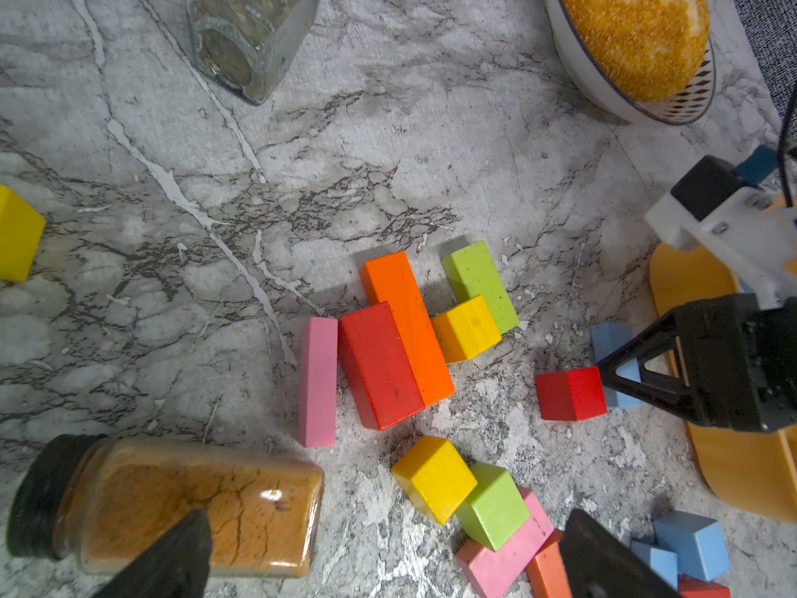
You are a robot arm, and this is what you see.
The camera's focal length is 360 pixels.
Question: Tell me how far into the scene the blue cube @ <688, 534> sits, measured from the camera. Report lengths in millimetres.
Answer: 244 millimetres.

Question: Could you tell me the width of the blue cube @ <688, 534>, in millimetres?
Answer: 36 millimetres.

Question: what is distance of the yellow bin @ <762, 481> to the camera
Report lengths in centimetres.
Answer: 25.0 centimetres.

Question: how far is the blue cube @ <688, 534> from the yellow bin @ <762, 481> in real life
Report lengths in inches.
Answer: 2.6 inches.

